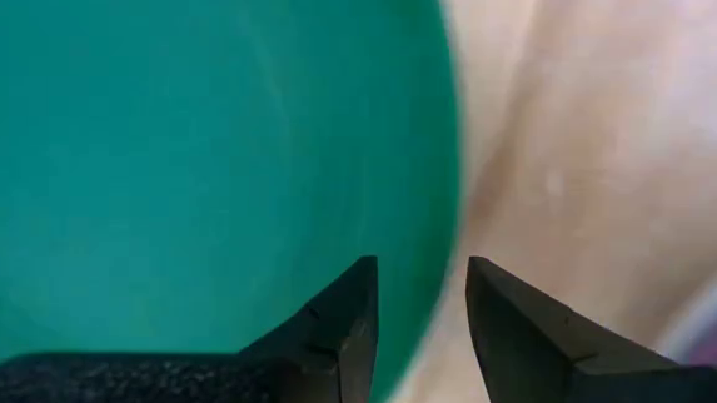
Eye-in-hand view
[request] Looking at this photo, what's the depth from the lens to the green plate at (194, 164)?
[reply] 0.148 meters.
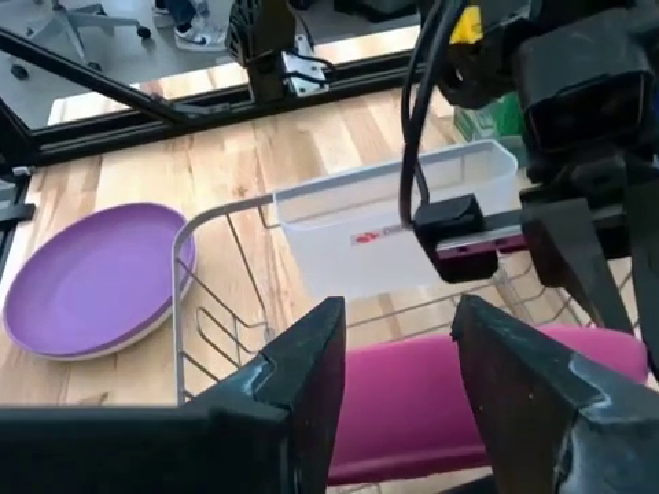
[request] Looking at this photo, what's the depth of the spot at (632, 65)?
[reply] 0.161 meters.
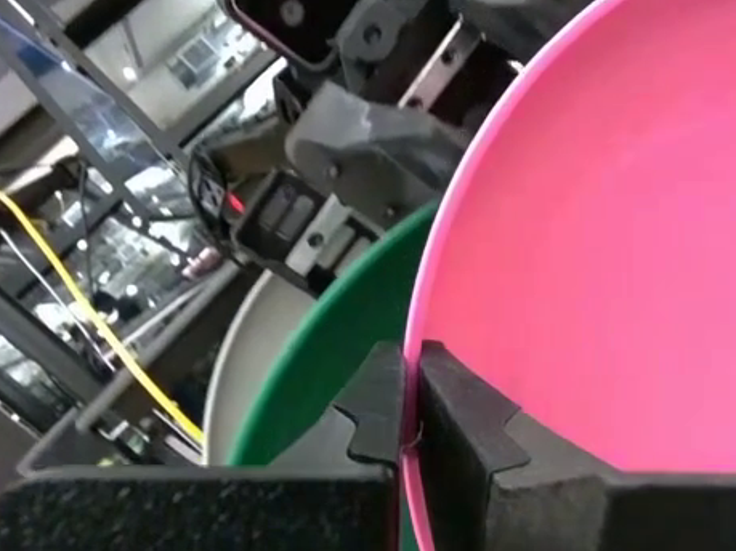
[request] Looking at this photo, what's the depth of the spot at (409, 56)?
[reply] 0.191 meters.
